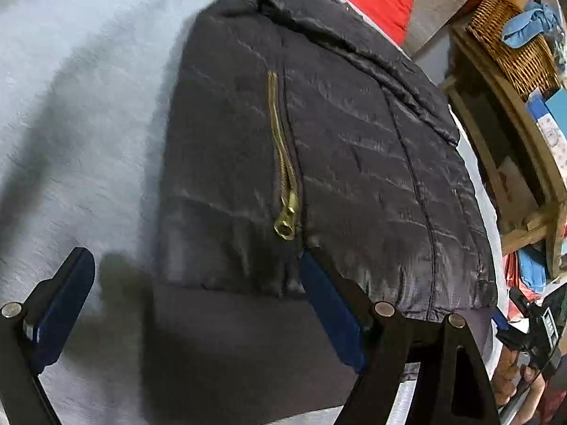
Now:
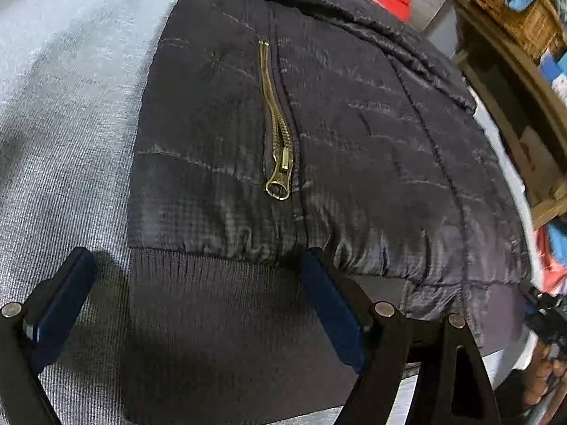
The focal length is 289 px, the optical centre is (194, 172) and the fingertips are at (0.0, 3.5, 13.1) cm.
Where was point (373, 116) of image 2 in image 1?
[365, 152]
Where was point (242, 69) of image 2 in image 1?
[253, 104]
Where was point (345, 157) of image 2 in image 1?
[340, 198]
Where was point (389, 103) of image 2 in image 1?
[380, 140]
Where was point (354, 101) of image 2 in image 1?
[349, 137]
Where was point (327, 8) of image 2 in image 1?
[333, 38]
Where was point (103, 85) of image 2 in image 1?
[122, 110]
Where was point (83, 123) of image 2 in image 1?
[105, 152]
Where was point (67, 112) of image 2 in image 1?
[88, 138]
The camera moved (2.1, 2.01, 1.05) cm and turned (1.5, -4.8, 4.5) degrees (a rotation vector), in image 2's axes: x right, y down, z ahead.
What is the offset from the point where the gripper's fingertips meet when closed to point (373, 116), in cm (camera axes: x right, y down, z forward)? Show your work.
Same point in image 1: (365, 152)
Lens distortion: too large to triangulate
Depth ≈ 17.2 cm
Right of the camera ≈ 12.7 cm
Down from the camera ≈ -4.0 cm
From the fingertips = (right, down, depth) - fingertips = (12.7, -4.0, 17.2) - (0.0, 3.5, 13.1) = (12.7, -7.5, 4.1) cm
If I closed now, would that point be between the fingertips? no
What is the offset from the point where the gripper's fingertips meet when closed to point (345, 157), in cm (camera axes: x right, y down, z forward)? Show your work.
Same point in image 1: (340, 198)
Lens distortion: too large to triangulate
Depth ≈ 13.6 cm
Right of the camera ≈ 7.9 cm
Down from the camera ≈ -0.8 cm
From the fingertips = (right, down, depth) - fingertips = (7.9, -0.8, 13.6) - (0.0, 3.5, 13.1) = (7.9, -4.3, 0.5) cm
If I closed now, would that point be between the fingertips? no
